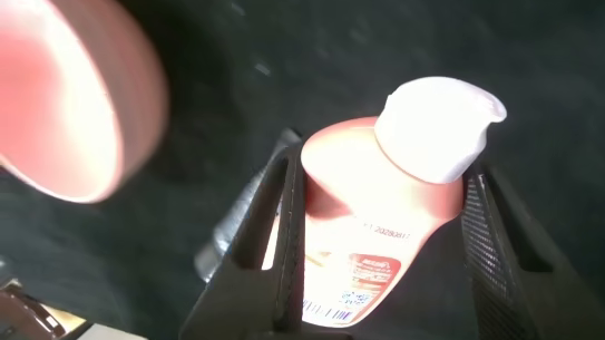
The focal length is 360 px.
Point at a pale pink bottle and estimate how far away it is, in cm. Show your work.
Location: (384, 163)
Edge pixels: (314, 134), (429, 235)
Apparent size = sqrt((429 - 314)**2 + (235 - 134)**2) = 153 px
Actual size ~ 5.1 cm
Depth = focal length * actual size / apparent size = 360 * 5.1 / 153 = 12.0 cm
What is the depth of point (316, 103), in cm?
22.1
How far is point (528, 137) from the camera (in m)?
0.185
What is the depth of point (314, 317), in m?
0.157
